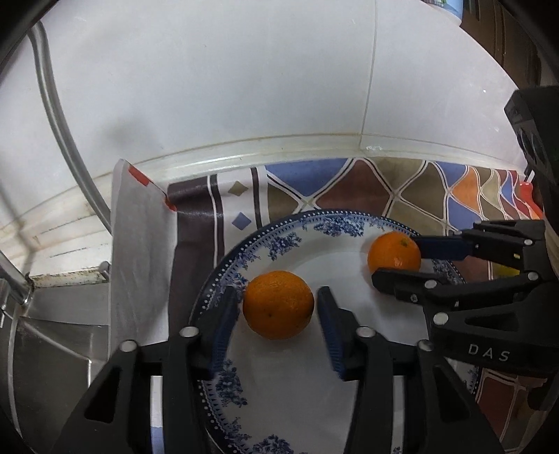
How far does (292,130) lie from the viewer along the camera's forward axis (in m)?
0.185

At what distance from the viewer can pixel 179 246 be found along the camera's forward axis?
0.567ft

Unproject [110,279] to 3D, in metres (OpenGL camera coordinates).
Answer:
(-0.089, -0.023, -0.088)

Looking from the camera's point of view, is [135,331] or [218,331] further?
[135,331]

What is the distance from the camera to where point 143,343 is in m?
0.104

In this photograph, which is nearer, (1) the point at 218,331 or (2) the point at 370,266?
(1) the point at 218,331

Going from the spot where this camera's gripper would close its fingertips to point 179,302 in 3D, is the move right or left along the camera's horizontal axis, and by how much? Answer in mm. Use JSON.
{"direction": "left", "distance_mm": 68}

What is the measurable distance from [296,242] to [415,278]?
94mm

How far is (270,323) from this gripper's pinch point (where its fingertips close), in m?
0.033

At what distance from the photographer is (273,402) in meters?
0.096

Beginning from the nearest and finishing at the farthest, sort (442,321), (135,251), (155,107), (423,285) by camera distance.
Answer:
(442,321) < (423,285) < (135,251) < (155,107)

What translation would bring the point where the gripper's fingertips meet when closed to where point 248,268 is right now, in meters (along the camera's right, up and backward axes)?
(-0.020, 0.013, -0.021)

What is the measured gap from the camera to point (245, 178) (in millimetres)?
174

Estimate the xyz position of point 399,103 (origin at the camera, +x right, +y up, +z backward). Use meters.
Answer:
(0.132, 0.145, -0.170)

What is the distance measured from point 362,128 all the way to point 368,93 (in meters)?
0.041

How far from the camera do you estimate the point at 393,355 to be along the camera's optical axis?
6.2 cm

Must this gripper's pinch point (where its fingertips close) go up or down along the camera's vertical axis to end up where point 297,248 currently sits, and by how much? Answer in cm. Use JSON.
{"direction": "up", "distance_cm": 2.6}

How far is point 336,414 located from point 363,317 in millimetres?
68

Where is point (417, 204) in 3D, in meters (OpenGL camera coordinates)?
(0.167, 0.039, -0.214)

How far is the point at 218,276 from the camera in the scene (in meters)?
0.143

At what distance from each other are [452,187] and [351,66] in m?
0.221

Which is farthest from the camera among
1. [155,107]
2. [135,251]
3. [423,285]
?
[155,107]

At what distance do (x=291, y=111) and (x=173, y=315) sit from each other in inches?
7.56

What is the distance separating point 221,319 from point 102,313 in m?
0.162

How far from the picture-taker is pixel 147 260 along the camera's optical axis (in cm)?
13.1

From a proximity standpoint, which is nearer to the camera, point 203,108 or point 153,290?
point 153,290

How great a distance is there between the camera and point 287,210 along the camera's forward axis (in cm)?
20.2
